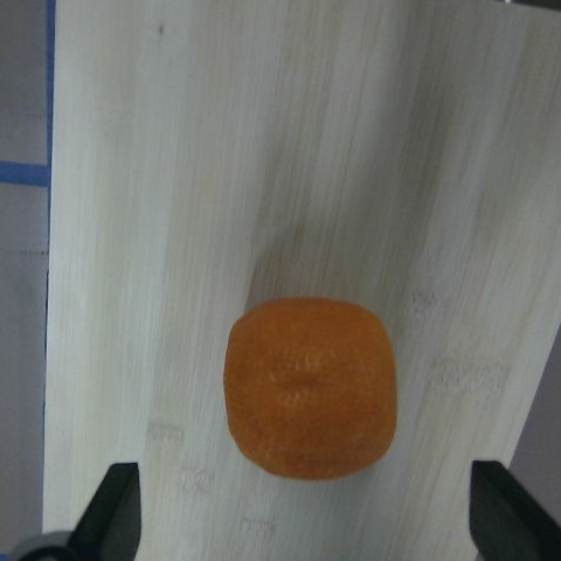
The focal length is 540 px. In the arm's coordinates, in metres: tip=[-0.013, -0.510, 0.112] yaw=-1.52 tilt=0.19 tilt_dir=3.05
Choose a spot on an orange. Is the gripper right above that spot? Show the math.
Orange: pixel (310, 390)
Where the gripper would land: (295, 410)
Gap right in the picture: about 0.005 m
Gap up in the picture: about 0.007 m
Picture right, in the arm's axes = (cos(yaw), sin(yaw)) = (cos(-1.52), sin(-1.52)) = (0.051, -0.999)
Picture up, in the arm's axes = (-sin(yaw), cos(yaw)) = (0.999, 0.051)
Move = gap right * picture right + gap up * picture up = 0.005 * (0.051, -0.999) + 0.007 * (0.999, 0.051) = (0.007, -0.005) m
New position = tip + move = (-0.013, -0.510) + (0.007, -0.005) = (-0.006, -0.515) m
Distance to move = sqrt(0.007^2 + (-0.005)^2) = 0.009 m
Lined up (within 0.02 m)? 0.009 < 0.02, so yes
